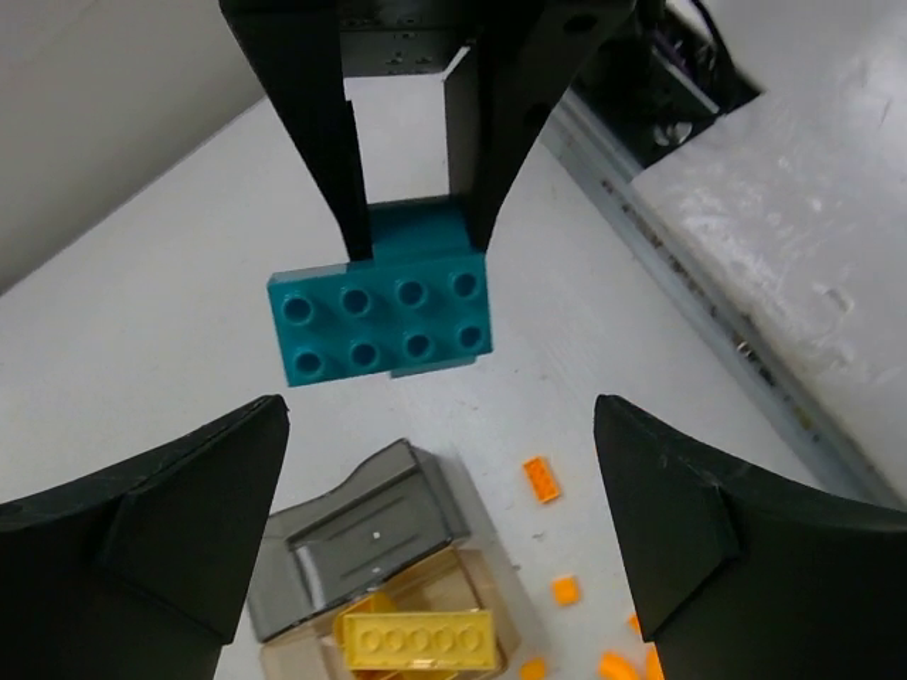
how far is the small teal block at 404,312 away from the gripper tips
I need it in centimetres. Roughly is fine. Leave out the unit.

3

